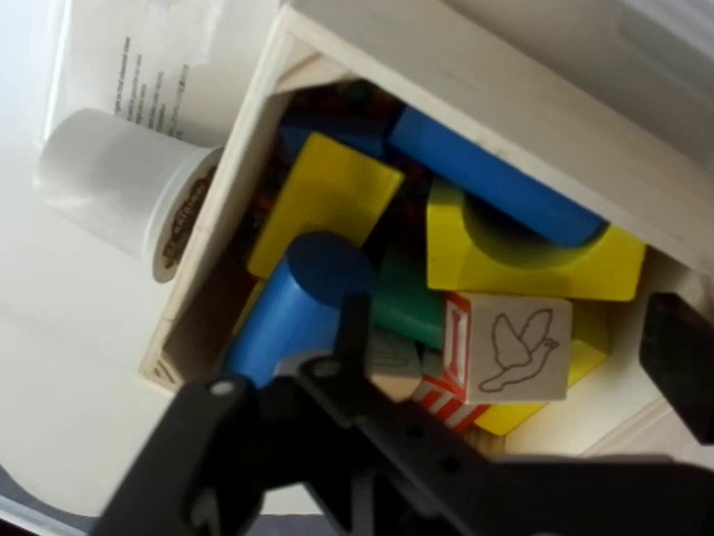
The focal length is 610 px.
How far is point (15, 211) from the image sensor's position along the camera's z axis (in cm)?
25.6

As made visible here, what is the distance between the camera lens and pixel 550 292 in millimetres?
174

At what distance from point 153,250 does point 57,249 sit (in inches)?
4.04

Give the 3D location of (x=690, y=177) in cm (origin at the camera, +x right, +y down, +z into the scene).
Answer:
(9.4, -2.6, 16.5)

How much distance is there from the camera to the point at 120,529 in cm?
8.3

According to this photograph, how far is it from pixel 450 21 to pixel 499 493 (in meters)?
0.128

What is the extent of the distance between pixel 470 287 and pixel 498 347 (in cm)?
2.1

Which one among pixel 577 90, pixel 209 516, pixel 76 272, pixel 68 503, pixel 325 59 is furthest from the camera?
pixel 68 503

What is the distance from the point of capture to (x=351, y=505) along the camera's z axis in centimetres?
10.5

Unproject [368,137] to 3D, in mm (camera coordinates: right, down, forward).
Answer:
(3, -36, 169)

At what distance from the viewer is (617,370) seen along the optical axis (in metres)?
0.181

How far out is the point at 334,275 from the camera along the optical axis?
0.178m

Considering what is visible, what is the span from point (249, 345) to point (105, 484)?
243mm

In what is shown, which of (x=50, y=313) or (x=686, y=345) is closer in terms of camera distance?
(x=686, y=345)

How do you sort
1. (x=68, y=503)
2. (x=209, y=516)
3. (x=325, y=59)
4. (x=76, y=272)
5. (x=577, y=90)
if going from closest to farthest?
(x=209, y=516) < (x=325, y=59) < (x=577, y=90) < (x=76, y=272) < (x=68, y=503)

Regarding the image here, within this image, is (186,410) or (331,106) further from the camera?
(331,106)

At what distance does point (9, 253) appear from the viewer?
10.74 inches

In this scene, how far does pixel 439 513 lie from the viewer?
0.077 metres

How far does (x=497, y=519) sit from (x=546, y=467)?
0.025 meters

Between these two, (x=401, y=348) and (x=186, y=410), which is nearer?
(x=186, y=410)

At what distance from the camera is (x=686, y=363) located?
136 millimetres

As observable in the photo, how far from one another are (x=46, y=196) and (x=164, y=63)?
56 millimetres

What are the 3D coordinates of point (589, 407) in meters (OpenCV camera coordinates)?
(0.073, 0.044, 0.185)
